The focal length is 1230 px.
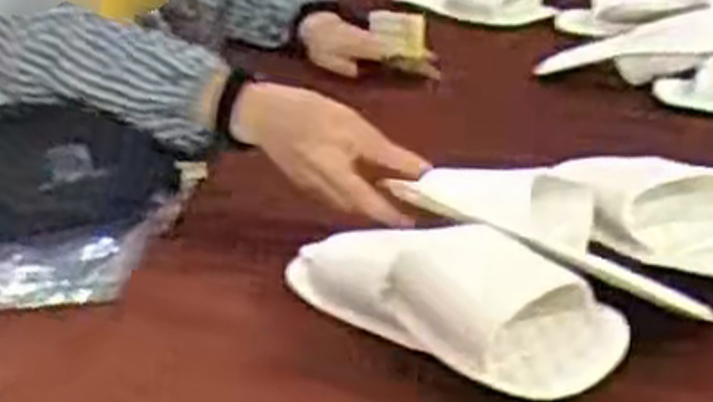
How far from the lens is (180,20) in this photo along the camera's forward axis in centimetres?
155.2

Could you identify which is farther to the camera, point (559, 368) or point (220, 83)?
point (220, 83)

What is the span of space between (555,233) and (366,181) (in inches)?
6.03

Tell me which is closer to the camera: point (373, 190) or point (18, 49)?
point (373, 190)

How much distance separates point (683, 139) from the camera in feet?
3.65

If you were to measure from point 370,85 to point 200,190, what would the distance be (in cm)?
38.3

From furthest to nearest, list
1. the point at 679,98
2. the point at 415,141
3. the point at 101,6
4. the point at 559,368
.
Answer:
the point at 101,6 → the point at 415,141 → the point at 679,98 → the point at 559,368

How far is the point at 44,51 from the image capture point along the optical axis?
1122 millimetres

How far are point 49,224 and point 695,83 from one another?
2.074ft

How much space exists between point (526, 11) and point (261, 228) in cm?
63.2

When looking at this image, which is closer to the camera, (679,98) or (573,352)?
(573,352)

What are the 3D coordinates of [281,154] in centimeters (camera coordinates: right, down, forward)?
(-6.2, -3.9, 101.8)

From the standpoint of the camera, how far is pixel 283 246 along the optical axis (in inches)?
42.32

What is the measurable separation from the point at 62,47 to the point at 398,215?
1.176 feet

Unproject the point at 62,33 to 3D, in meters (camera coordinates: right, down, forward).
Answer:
(-0.267, -0.152, 1.116)

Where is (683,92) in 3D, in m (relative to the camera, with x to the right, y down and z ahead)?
(0.324, -0.107, 1.216)

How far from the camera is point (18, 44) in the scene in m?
1.15

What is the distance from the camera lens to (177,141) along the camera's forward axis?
106.3 centimetres

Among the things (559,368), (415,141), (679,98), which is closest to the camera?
(559,368)

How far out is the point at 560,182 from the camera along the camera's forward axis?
2.955 ft

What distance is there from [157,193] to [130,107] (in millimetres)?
79

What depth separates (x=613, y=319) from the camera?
76.3 cm

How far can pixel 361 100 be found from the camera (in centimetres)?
142.3
